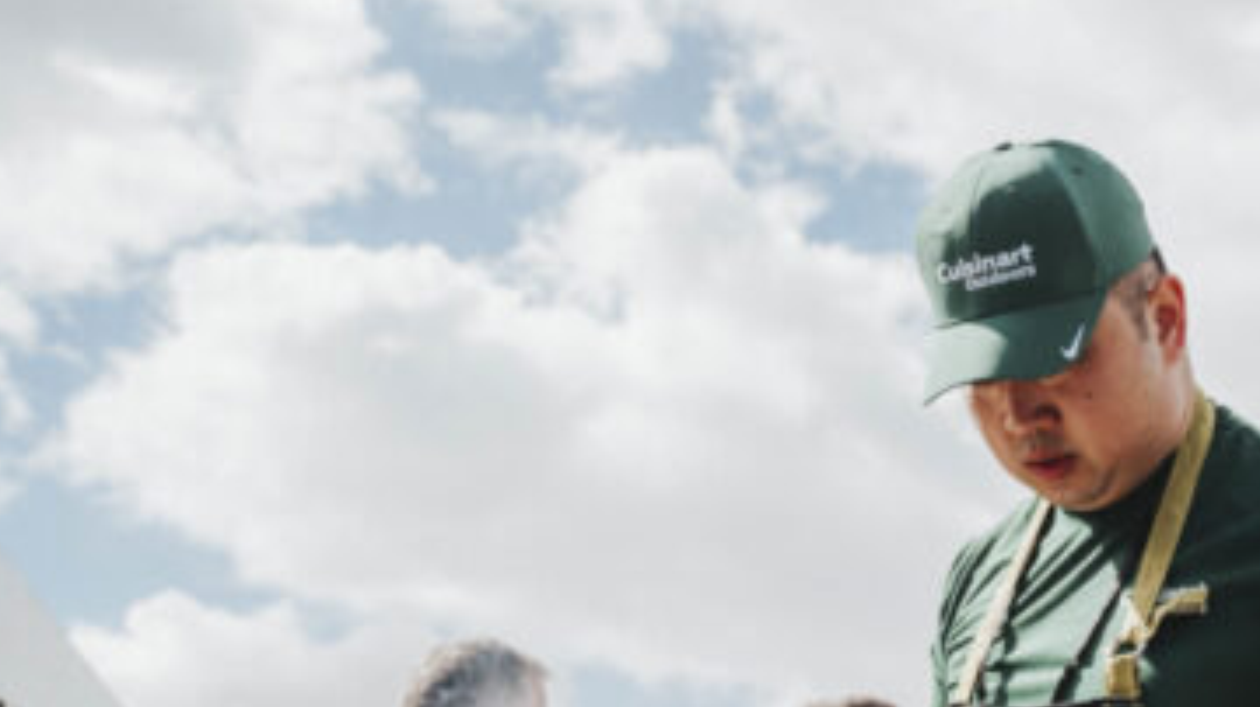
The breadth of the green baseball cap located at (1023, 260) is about 15.0 centimeters.
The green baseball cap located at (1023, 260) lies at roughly 217.0 centimeters from the camera.
